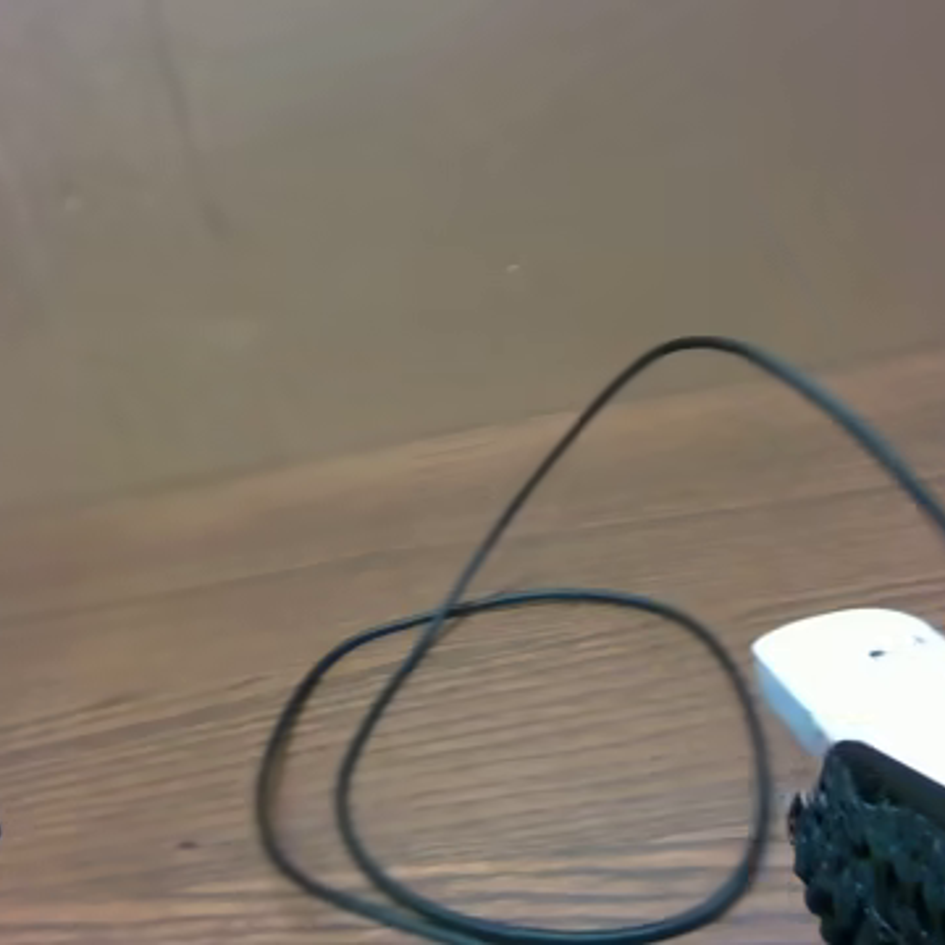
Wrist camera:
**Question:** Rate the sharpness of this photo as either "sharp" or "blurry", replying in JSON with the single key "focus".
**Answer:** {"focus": "blurry"}

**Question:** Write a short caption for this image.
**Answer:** Looped dark cable on a wood-grain surface

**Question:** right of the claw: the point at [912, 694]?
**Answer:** Yes.

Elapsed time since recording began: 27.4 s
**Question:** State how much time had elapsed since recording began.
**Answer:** 27.4 s had elapsed since recording began.

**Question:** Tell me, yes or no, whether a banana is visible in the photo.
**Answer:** No, there isn't one.

